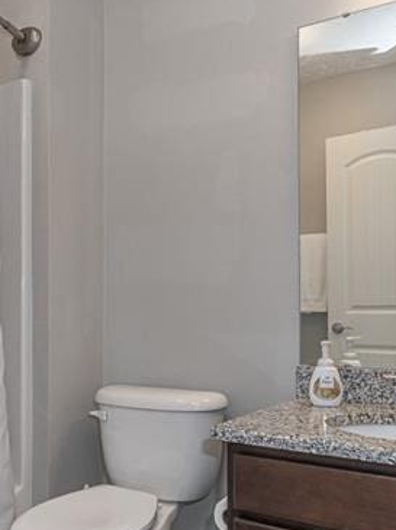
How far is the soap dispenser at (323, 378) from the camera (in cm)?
169.0
